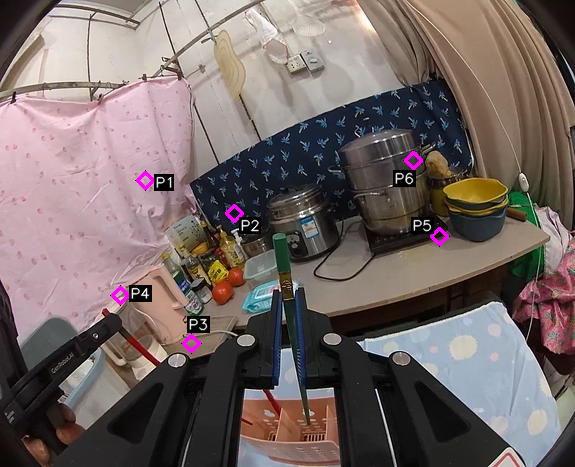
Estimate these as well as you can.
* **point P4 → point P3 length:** 349 millimeters.
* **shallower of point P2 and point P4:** Point P4.
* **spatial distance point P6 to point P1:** 1099 millimeters.
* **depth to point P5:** 631 millimeters.
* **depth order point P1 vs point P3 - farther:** Point P1.
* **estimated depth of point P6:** 567 millimeters.
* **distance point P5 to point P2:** 1005 millimeters.
